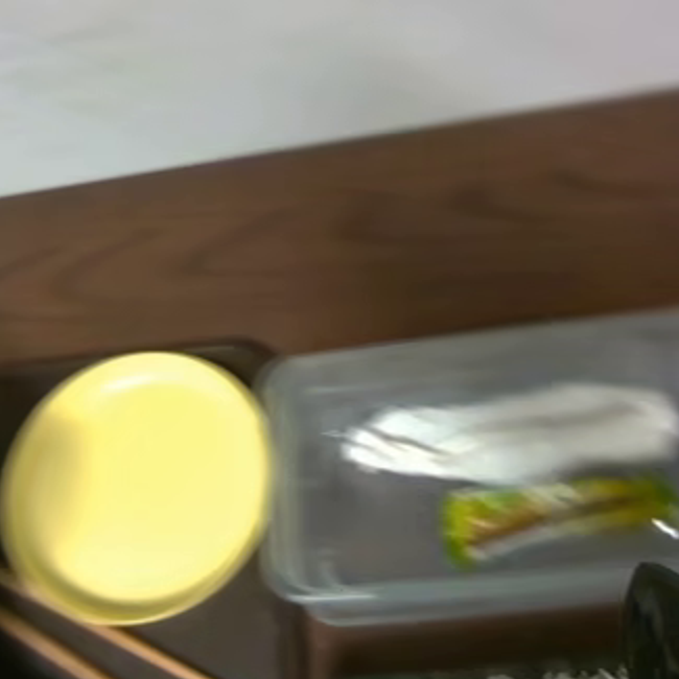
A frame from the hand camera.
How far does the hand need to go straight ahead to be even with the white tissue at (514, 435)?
Estimated 29.5 centimeters.

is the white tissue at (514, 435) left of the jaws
no

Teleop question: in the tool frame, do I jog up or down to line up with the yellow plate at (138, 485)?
In the end effector's frame, pointing straight at the yellow plate at (138, 485) requires the gripper to move down.

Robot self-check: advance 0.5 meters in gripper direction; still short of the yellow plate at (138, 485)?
no

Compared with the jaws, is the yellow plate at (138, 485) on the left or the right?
left

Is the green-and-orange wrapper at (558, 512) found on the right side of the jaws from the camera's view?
yes

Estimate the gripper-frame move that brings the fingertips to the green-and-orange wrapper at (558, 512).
Move 16.3 centimeters right, 16.8 centimeters down and 25.6 centimeters forward.

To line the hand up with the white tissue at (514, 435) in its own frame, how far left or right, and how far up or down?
To center the white tissue at (514, 435) on the tool axis, the gripper moves 14.4 centimeters right and 13.8 centimeters down.

